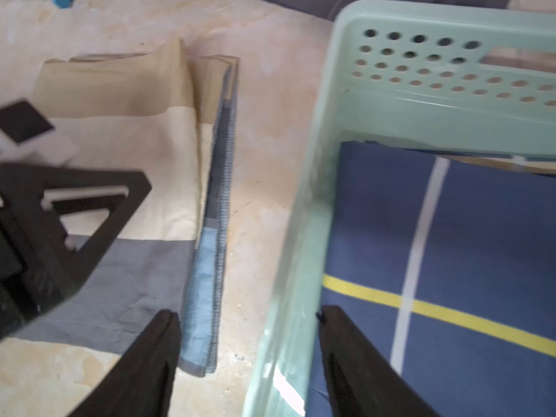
1. To center the gripper's aim on the pale mint-green basket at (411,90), which vertical direction in the camera picture? Answer in a sentence.
Judging by the wrist camera, the tool tip reaches alignment with the pale mint-green basket by moving up.
2. Compute the distance along the gripper's forward axis from the finger tips to the pale mint-green basket. Give it in m. Answer in a sentence.
The gripper's remaining advance to be level with the pale mint-green basket is 0.167 m.
3. In order to align with the pale mint-green basket, should the arm translate left or right? Answer in a sentence.
To line up with the pale mint-green basket, the gripper must shift right.
